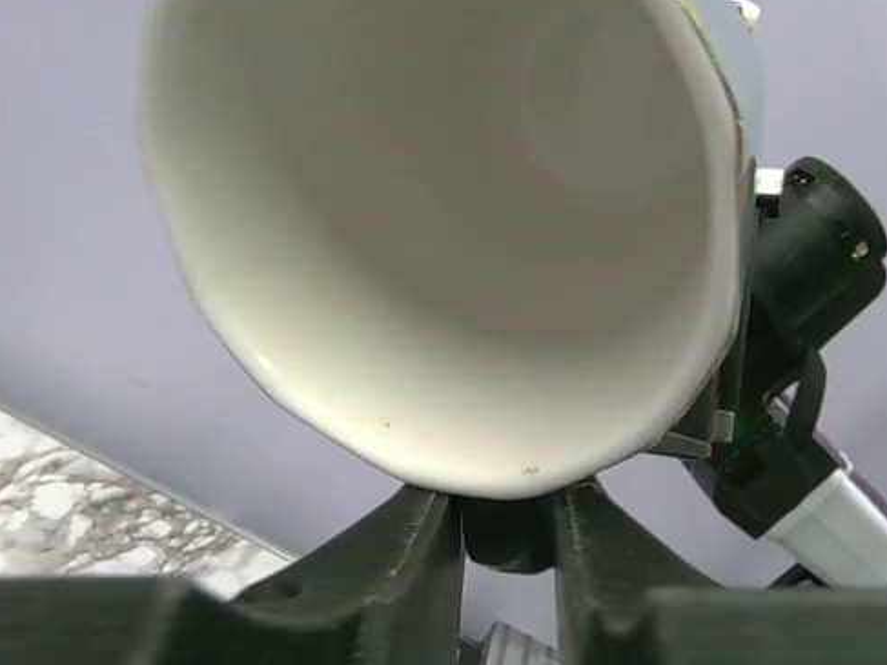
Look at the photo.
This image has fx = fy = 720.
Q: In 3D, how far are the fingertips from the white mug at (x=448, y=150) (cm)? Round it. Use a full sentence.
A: The white mug at (x=448, y=150) is located 6 cm from the end effector's fingertips.
